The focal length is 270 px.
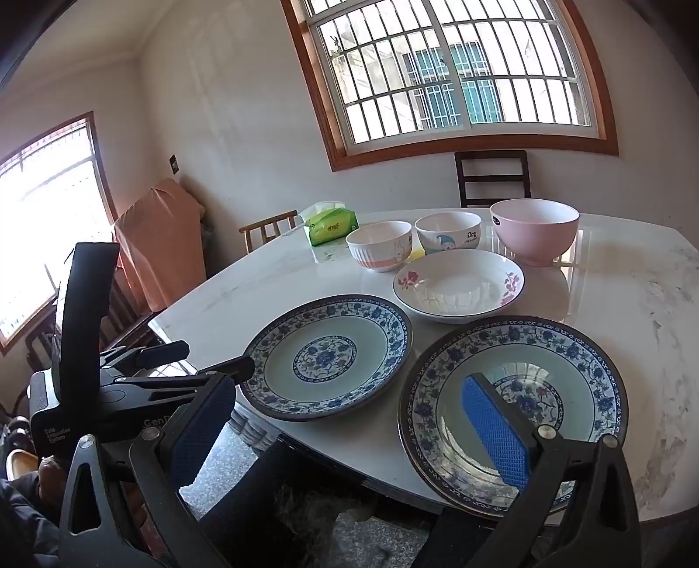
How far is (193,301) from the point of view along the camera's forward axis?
577 millimetres

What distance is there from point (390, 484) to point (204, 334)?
0.388 m

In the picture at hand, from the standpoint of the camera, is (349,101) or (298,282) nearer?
(298,282)

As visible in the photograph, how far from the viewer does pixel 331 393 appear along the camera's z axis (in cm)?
23.5

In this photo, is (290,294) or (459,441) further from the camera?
(290,294)

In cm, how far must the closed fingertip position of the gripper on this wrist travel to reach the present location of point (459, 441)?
11.1

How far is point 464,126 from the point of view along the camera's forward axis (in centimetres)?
101.8

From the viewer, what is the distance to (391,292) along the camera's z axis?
0.376 metres

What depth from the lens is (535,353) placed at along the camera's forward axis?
0.656 ft

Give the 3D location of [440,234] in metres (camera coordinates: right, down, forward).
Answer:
(0.133, -0.090, 0.369)

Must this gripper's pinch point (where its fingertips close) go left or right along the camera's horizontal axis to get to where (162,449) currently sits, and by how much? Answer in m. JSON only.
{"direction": "left", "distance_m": 0.056}

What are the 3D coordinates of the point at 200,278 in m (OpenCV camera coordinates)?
(-1.290, -0.163, 2.086)

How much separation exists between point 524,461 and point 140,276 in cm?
247.7

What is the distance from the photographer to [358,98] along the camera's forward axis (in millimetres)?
1262

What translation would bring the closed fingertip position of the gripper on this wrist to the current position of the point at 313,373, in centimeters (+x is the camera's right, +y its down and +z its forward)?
(-3.7, 4.2, 13.8)

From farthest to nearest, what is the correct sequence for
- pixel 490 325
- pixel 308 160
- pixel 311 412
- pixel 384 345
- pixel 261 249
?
pixel 308 160 > pixel 261 249 > pixel 384 345 > pixel 490 325 > pixel 311 412

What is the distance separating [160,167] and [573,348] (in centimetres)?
341.0

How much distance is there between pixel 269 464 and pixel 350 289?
0.932ft

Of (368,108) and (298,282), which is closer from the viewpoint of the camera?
(298,282)

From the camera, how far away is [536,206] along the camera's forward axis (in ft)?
1.171

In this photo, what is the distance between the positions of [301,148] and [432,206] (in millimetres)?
837

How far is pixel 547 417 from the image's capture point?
14.9 centimetres

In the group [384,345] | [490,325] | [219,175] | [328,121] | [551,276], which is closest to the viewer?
[490,325]

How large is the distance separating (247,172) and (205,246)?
92.2 cm

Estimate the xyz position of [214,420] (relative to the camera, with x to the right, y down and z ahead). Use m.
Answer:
(-0.050, 0.046, 0.084)

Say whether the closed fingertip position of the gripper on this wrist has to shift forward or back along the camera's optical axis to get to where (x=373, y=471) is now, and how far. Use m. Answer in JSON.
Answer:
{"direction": "forward", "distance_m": 0.034}

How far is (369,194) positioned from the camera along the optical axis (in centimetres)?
136.7
